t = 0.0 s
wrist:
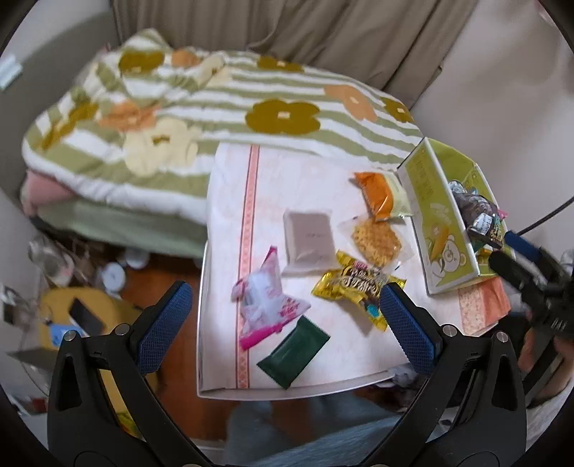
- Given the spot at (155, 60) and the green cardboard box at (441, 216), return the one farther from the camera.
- The spot at (155, 60).
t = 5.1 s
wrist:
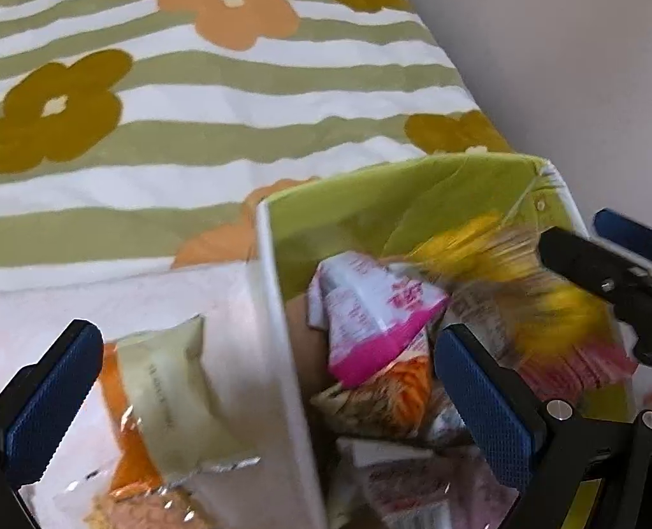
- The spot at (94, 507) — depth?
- Roughly 209 millimetres.
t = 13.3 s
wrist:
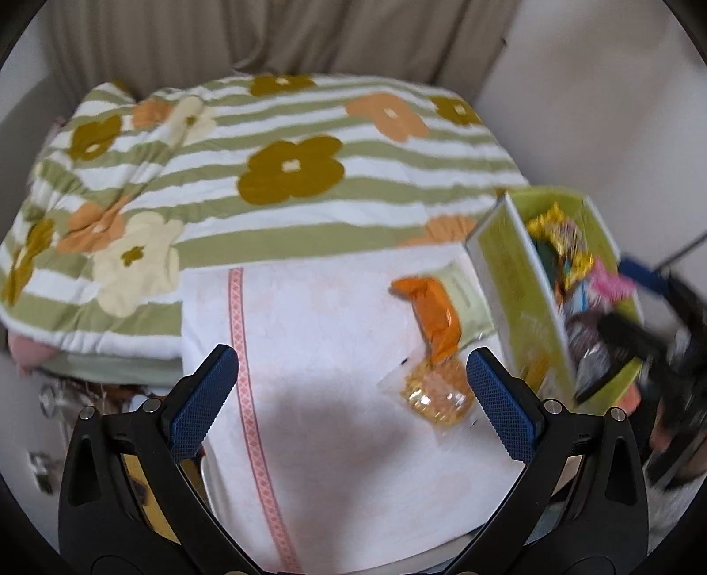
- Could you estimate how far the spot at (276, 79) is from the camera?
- Roughly 882 millimetres.
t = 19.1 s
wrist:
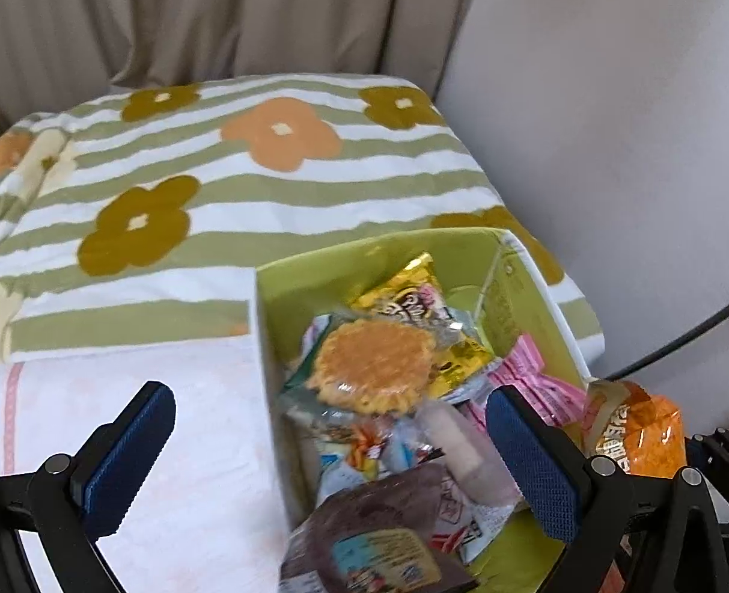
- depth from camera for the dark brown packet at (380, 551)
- Roughly 148 millimetres.
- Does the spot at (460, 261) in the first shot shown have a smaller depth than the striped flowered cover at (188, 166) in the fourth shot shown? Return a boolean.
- True
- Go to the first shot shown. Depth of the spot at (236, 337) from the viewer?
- Roughly 253 millimetres.
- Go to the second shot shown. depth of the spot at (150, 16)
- Roughly 566 millimetres.
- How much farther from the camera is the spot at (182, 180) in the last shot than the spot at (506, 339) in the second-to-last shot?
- 364 millimetres.
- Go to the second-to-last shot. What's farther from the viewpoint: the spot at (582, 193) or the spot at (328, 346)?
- The spot at (582, 193).
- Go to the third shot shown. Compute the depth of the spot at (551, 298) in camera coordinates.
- Roughly 238 millimetres.
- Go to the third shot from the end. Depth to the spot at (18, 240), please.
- Roughly 385 millimetres.
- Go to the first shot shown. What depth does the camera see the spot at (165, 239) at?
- Roughly 622 millimetres.
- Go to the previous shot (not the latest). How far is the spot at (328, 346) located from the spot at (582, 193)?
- Roughly 1047 millimetres.
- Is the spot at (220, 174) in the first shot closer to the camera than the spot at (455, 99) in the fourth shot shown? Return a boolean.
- True
